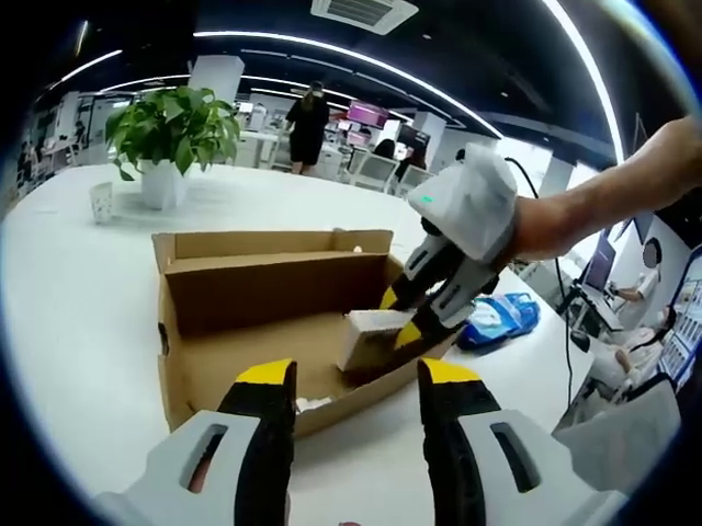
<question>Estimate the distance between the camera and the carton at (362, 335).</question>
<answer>Its depth is about 20.1 centimetres.</answer>
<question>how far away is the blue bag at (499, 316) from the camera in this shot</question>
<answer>38.3 centimetres, roughly.</answer>
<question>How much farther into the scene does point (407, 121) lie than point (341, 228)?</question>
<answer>About 553.5 centimetres further away.</answer>
